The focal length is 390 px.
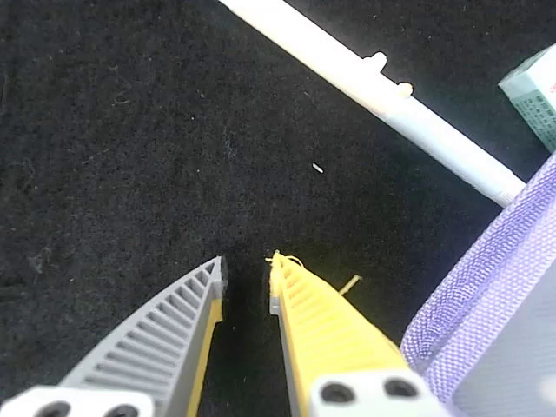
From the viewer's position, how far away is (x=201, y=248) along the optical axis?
0.131 m

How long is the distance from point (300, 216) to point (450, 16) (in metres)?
0.094

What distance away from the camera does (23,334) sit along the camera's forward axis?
0.122 metres

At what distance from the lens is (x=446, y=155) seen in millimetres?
138

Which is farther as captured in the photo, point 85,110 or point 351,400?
point 85,110

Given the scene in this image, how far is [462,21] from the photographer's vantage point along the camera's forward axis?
0.488ft

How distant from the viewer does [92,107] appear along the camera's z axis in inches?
5.06

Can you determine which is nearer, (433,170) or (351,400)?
(351,400)

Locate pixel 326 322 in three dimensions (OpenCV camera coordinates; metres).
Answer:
(0.015, 0.029, 0.098)

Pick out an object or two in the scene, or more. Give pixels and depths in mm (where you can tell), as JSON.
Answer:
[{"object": "white pen", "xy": [373, 86], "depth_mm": 133}, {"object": "box", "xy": [532, 89], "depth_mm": 138}, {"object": "pouch", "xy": [495, 296]}]

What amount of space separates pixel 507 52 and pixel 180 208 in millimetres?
135

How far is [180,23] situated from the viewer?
0.134 meters

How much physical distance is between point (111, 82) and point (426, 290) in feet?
0.422

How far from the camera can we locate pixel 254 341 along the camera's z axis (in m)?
0.131

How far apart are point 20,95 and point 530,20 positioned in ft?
0.610

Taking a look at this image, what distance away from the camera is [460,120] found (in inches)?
5.73

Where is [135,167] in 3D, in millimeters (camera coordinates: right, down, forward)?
(-43, -12, 129)
